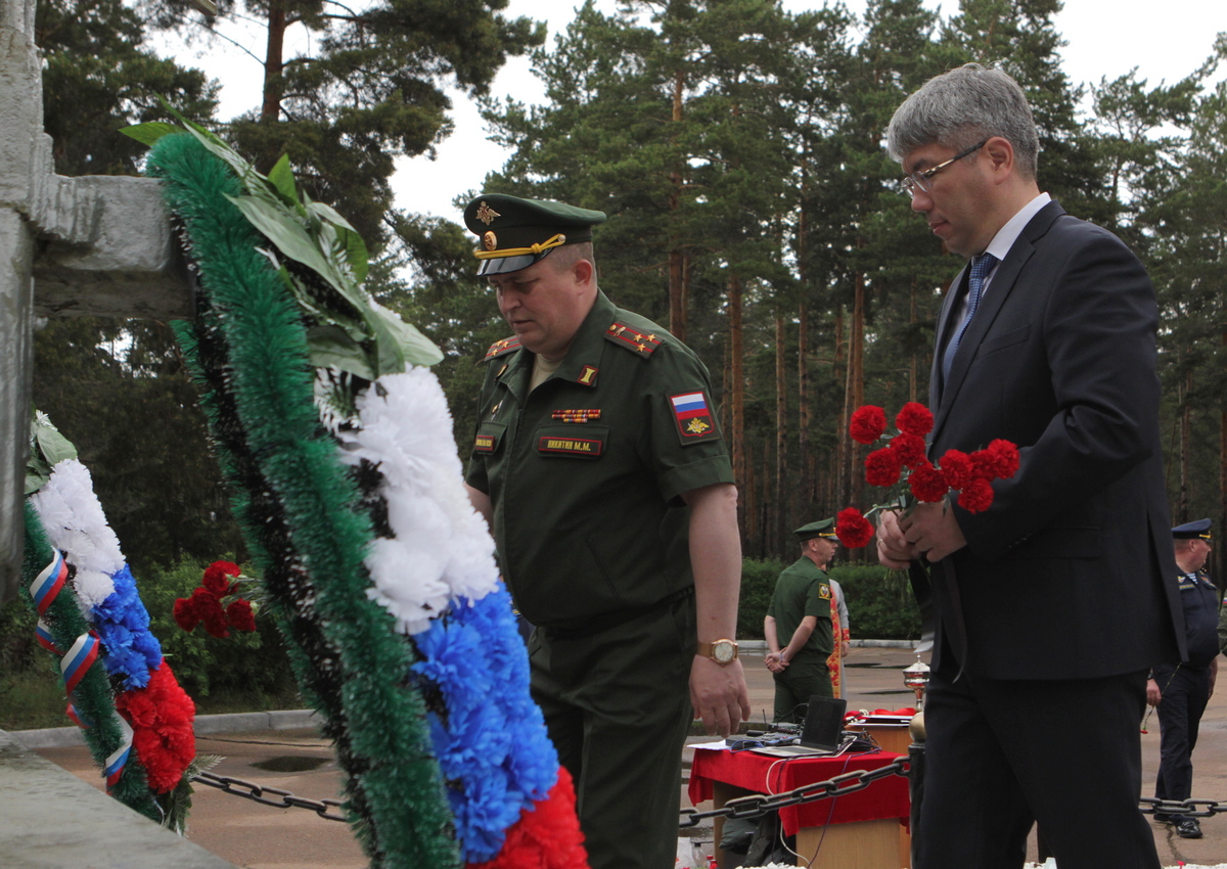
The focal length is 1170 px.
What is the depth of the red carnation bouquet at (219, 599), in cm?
230.1
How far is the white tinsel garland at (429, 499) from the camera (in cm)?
158.4
